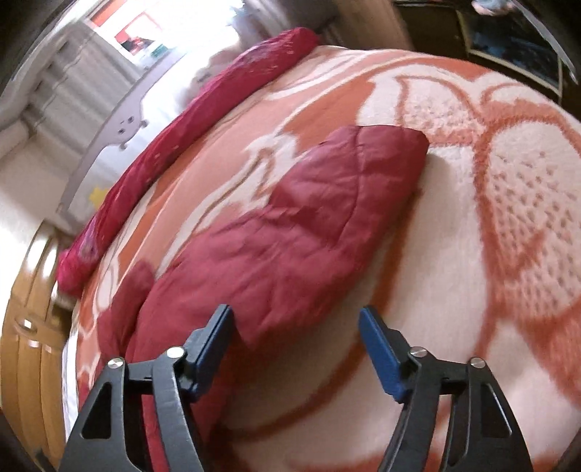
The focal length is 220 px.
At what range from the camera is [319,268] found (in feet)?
0.452

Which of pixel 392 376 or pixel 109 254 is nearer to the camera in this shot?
pixel 392 376

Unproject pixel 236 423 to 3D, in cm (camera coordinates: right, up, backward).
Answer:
(-5.4, -16.1, -15.6)

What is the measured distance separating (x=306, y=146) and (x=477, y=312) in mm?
286

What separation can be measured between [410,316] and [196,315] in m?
0.148

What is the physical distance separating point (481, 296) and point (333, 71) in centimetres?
52.3

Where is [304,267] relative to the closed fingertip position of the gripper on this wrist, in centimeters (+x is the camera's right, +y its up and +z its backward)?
(0.5, 2.5, -1.0)

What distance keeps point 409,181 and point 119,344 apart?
45.5 cm

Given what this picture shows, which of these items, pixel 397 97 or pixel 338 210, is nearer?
pixel 338 210

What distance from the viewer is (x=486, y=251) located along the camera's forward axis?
0.117 m

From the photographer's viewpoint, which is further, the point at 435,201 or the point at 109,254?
the point at 109,254

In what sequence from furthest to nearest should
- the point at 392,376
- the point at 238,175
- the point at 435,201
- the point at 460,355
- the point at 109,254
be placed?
the point at 109,254
the point at 238,175
the point at 435,201
the point at 460,355
the point at 392,376

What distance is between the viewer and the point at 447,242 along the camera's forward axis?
13.9 cm

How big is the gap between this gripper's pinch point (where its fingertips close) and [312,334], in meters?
0.049

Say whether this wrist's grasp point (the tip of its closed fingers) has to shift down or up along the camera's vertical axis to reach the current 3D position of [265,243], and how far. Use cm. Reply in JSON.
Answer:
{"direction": "up", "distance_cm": 4.1}

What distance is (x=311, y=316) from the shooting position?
132mm

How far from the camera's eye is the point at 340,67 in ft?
1.248

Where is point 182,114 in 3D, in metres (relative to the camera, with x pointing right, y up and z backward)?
(-0.424, 0.509, -0.652)

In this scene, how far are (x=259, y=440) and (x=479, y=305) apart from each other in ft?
0.661

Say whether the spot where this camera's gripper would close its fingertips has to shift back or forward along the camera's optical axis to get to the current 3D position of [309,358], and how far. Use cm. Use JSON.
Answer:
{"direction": "forward", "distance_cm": 2.9}

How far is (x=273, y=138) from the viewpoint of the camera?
35.6 cm

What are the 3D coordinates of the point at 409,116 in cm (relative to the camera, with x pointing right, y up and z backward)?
(13.9, 16.2, -21.0)

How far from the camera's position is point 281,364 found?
166 mm

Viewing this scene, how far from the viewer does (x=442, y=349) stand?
0.110 metres

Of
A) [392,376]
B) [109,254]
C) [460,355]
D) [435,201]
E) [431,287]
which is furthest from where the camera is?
[109,254]

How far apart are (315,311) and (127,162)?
1580 mm

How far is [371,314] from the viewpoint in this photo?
0.337 ft
